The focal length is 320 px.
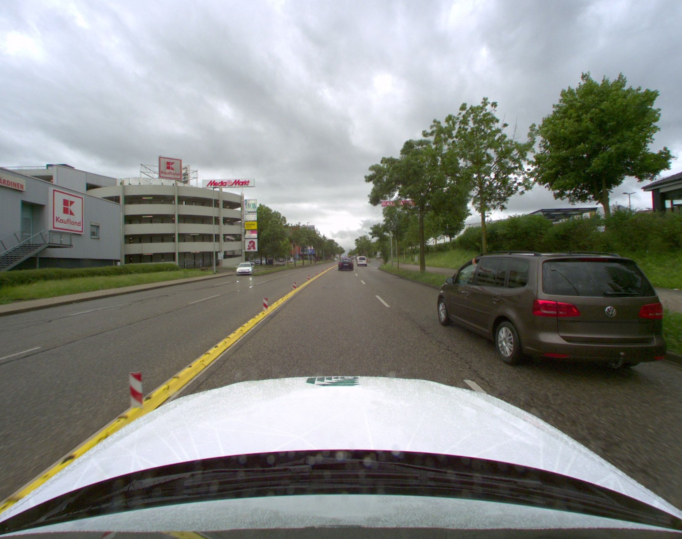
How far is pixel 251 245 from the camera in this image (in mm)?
59867

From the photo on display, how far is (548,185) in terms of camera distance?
2474cm

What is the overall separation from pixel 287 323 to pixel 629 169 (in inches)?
1015

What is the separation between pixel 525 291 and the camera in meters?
4.37

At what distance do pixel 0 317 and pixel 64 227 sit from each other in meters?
25.2

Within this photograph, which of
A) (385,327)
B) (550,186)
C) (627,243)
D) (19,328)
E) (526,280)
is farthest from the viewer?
(550,186)

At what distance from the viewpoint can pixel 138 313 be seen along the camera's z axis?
9.90 metres

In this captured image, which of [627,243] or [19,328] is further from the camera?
[627,243]

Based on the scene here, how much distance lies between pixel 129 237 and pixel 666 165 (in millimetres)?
60882

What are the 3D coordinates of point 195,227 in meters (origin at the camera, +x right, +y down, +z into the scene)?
(-23.05, -6.66, 49.16)

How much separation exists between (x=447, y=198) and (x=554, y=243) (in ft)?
27.1

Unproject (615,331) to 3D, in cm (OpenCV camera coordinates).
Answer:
(292, 64, 357)

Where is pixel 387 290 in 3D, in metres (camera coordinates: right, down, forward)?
(2.08, 0.94, 14.59)

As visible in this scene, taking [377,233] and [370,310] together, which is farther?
[377,233]

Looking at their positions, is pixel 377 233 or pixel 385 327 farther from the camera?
pixel 377 233

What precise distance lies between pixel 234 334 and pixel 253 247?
183ft

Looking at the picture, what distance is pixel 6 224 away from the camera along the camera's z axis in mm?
24596

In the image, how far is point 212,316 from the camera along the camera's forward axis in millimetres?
8723

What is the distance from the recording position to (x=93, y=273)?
23373 millimetres

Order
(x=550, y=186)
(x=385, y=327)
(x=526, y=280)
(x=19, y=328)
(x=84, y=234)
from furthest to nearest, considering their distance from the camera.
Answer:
(x=84, y=234) → (x=550, y=186) → (x=19, y=328) → (x=385, y=327) → (x=526, y=280)

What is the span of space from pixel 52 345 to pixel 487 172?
45.3ft

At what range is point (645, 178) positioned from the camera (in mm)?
21066

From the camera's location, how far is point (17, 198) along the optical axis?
2552 cm
